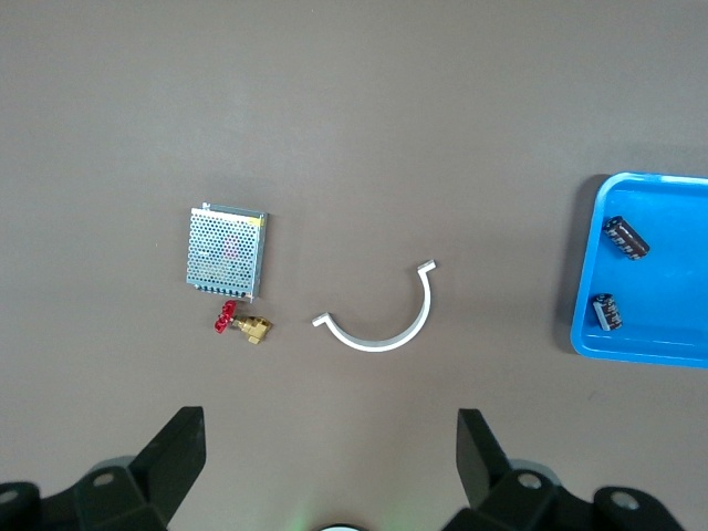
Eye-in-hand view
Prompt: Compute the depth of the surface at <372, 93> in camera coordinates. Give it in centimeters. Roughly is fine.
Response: 59 cm, roughly.

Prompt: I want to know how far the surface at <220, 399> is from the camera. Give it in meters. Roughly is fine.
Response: It's about 0.69 m away.

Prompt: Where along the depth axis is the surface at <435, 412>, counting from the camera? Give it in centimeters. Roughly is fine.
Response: The camera is 67 cm from the surface at <435, 412>.

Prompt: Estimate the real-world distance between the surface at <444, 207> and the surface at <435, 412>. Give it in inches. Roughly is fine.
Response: About 13 in apart.

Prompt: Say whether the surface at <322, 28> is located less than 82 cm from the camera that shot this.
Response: Yep.

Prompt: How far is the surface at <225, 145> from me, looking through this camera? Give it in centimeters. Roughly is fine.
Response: Depth: 61 cm.

